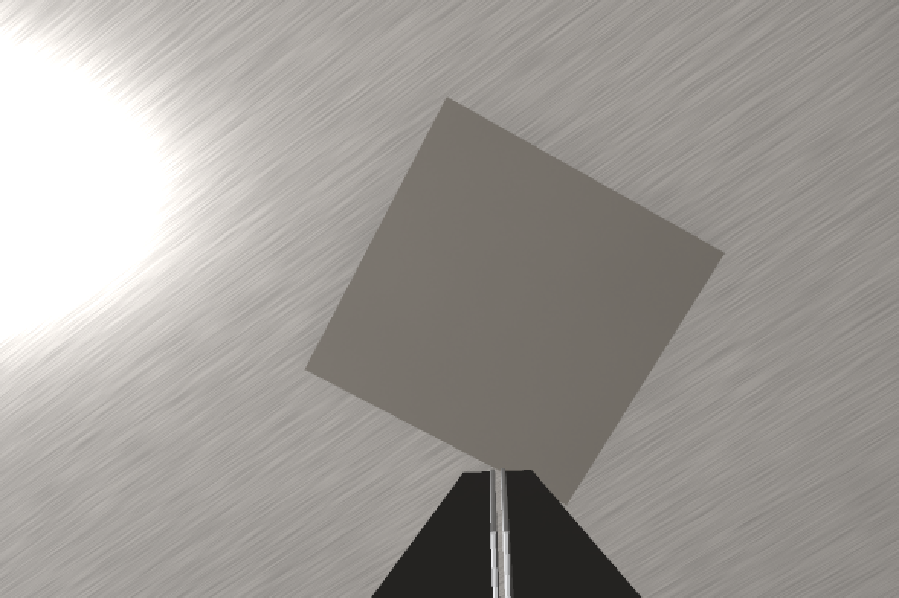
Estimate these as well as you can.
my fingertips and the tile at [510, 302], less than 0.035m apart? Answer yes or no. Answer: no
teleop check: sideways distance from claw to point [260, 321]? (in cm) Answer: Something like 6.5cm to the left.
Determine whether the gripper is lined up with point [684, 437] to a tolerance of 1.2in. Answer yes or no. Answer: no
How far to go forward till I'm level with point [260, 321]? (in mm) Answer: That'd be 76mm.
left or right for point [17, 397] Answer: Left, judging by the image.
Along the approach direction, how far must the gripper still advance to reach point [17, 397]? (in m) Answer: 0.078m in the pointing direction.
